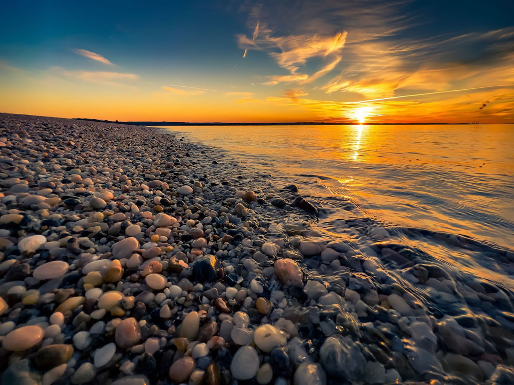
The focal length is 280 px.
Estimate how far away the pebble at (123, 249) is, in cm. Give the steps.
Edge pixels: (112, 255), (138, 242)
Real size ≈ 5.4 cm
Size in the image = √((138 - 112)² + (255 - 242)²) = 29 px
Depth = focal length × real size / size in the image = 280 × 5.4 / 29 = 52.1 cm
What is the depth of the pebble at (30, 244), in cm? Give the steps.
Edge pixels: (17, 247), (46, 240)
Real size ≈ 5.2 cm
Size in the image = √((46 - 17)² + (247 - 240)²) = 30 px
Depth = focal length × real size / size in the image = 280 × 5.2 / 30 = 48.5 cm
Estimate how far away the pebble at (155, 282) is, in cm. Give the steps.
Edge pixels: (145, 281), (167, 281)
Real size ≈ 3.5 cm
Size in the image = 167 - 145 = 22 px
Depth = focal length × real size / size in the image = 280 × 3.5 / 22 = 44.5 cm
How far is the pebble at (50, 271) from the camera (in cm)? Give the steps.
Edge pixels: (32, 274), (68, 267)
Real size ≈ 5.8 cm
Size in the image = √((68 - 32)² + (274 - 267)²) = 37 px
Depth = focal length × real size / size in the image = 280 × 5.8 / 37 = 43.9 cm
